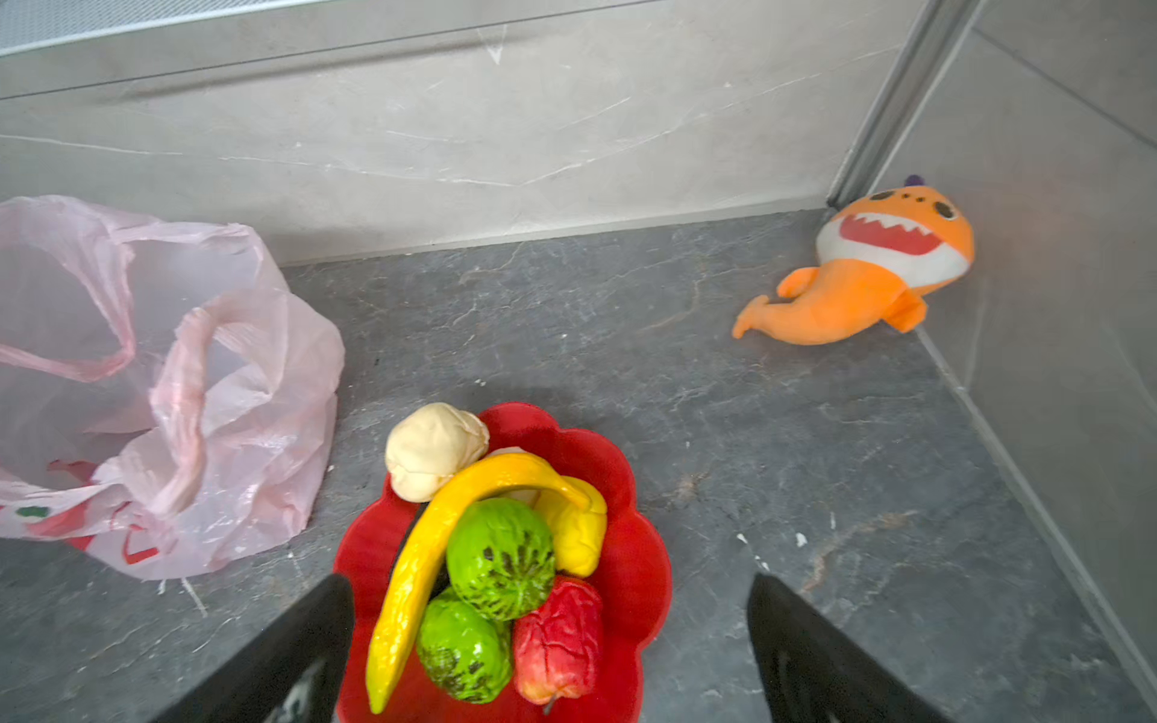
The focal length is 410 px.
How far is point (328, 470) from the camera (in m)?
0.414
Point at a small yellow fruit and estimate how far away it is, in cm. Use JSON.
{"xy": [576, 526], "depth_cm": 29.8}
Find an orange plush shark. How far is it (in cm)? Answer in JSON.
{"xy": [869, 275], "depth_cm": 39.2}
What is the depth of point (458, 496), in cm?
29.1
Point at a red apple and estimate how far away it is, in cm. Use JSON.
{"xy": [557, 644], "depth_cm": 26.2}
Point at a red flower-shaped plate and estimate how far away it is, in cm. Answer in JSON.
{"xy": [639, 564], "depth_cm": 31.0}
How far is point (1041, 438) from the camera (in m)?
0.370
